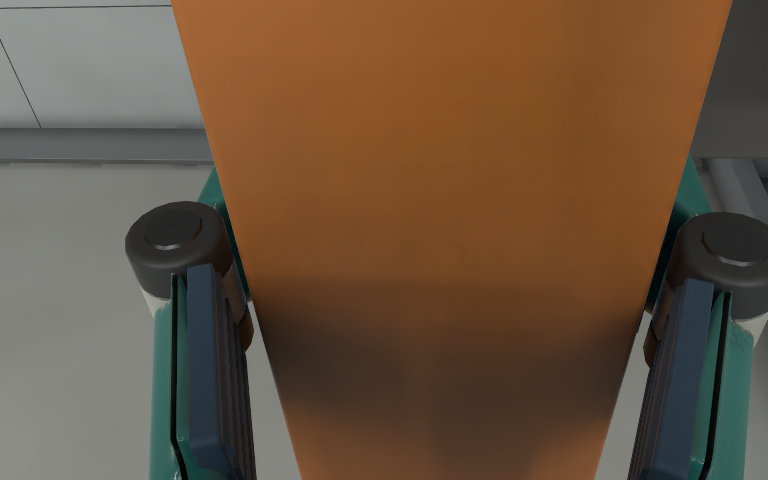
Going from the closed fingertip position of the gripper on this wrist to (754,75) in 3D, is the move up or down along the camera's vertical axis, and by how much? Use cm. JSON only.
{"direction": "up", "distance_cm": 6.3}

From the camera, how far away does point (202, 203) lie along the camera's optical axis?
11.0 cm

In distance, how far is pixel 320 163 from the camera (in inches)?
3.22

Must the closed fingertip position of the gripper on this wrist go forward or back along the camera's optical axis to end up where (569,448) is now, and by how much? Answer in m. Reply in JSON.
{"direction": "back", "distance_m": 0.017}

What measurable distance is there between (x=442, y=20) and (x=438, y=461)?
0.270 feet

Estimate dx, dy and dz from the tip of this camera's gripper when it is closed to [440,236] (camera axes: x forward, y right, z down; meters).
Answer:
(-0.047, -0.005, 0.015)

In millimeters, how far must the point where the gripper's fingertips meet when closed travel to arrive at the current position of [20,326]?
918

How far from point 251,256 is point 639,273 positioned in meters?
0.050

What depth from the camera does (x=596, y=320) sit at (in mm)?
95

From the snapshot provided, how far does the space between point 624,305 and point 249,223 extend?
5.0 centimetres

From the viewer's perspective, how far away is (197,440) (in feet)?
0.262

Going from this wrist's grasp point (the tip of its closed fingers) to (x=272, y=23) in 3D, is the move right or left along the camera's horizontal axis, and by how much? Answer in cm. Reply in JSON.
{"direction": "left", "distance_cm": 2.4}

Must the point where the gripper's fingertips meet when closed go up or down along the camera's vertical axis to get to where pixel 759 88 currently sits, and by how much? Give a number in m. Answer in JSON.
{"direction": "up", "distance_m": 0.058}

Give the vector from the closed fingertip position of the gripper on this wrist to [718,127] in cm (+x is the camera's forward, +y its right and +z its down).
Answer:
(22.0, 15.5, -4.2)

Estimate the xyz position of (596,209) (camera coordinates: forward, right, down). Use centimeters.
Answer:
(8.2, 2.5, -0.4)

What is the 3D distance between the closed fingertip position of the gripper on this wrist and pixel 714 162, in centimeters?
101.8

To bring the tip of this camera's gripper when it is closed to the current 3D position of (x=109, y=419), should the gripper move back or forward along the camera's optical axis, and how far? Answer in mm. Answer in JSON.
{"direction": "forward", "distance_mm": 661}

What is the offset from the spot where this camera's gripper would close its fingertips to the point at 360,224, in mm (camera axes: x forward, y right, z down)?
(-47, -15, 13)

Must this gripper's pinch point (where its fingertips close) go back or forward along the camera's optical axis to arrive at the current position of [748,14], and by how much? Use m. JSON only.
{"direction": "forward", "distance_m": 0.179}

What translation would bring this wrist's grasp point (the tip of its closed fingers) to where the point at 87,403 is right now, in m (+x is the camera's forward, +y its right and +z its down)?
(0.679, -0.354, 0.203)
